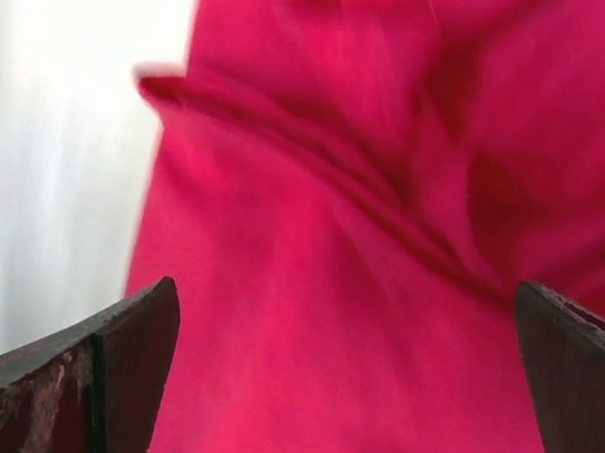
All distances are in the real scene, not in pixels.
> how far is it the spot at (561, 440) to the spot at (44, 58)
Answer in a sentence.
The segment joining the spot at (561, 440) and the spot at (44, 58) has a length of 28.8 centimetres.
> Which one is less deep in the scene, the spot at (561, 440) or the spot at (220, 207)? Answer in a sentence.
Of the spot at (561, 440) and the spot at (220, 207), the camera is closer to the spot at (561, 440).
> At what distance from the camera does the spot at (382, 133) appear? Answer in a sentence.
The image puts the spot at (382, 133) at a depth of 18.6 centimetres.
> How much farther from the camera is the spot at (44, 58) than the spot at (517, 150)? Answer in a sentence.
The difference in camera distance, the spot at (44, 58) minus the spot at (517, 150), is 12.5 centimetres.
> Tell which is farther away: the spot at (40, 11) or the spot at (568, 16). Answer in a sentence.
From the camera's viewpoint, the farther of the spot at (40, 11) and the spot at (568, 16) is the spot at (40, 11).
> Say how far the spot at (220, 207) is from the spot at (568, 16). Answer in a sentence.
The distance separating the spot at (220, 207) and the spot at (568, 16) is roughly 14.2 centimetres.
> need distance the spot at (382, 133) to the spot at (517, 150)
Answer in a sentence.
The distance of the spot at (382, 133) from the spot at (517, 150) is about 4.4 centimetres.
